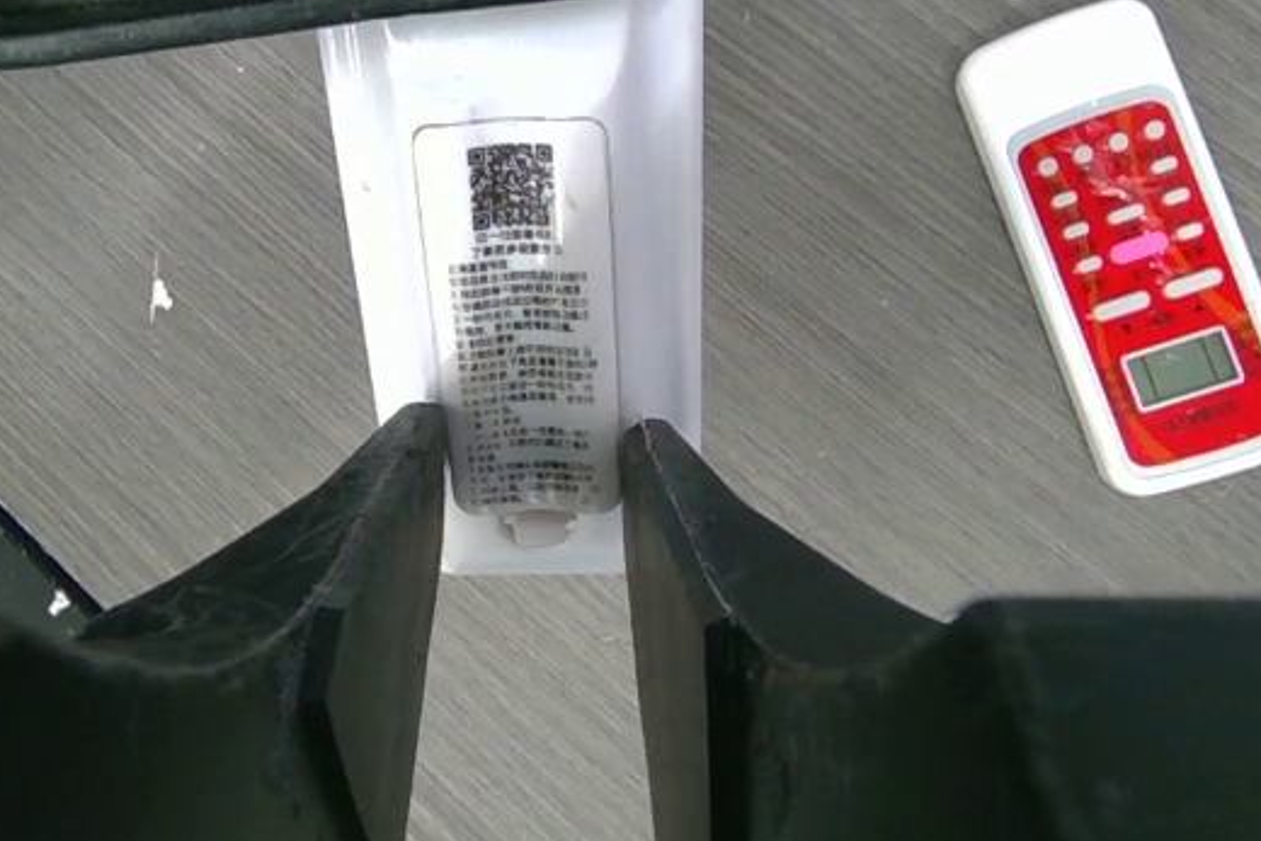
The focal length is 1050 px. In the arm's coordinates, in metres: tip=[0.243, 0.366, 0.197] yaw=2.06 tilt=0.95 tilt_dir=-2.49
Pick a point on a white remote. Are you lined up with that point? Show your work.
White remote: pixel (1177, 369)
Where the gripper would land, going straight down: (530, 432)
Offset right in the picture ≈ 0.138 m
Offset up in the picture ≈ 0.009 m
Picture right, in the arm's axes = (cos(yaw), sin(yaw)) = (cos(2.06), sin(2.06)) = (-0.470, 0.883)
Picture up, in the arm's axes = (-sin(yaw), cos(yaw)) = (-0.883, -0.470)
Move = offset right × picture right + offset up × picture up = 0.138 × (-0.470, 0.883) + 0.009 × (-0.883, -0.470) = (-0.073, 0.118) m
Target = tip + move = (0.243, 0.366) + (-0.073, 0.118) = (0.170, 0.484) m
Distance to move = √((-0.073)² + 0.118²) = 0.139 m
Lined up (within 0.02 m)? 0.139 ≥ 0.02, so no
